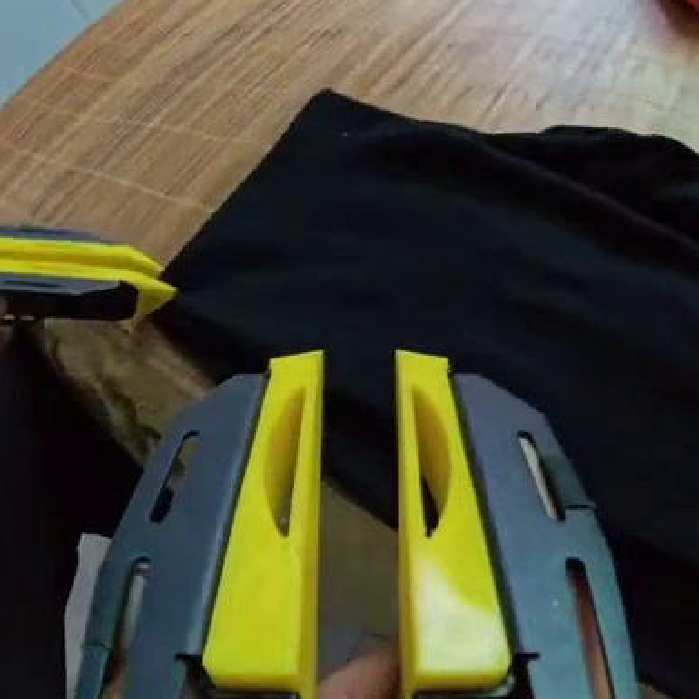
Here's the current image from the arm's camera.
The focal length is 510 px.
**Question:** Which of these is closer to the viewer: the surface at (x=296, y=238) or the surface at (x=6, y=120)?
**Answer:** The surface at (x=296, y=238)

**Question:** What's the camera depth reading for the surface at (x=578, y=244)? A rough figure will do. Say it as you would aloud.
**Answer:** Thirty-five centimetres

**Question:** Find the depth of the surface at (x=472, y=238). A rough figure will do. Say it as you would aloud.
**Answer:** Thirty-eight centimetres

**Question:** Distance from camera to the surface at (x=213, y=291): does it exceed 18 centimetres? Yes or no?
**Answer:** Yes

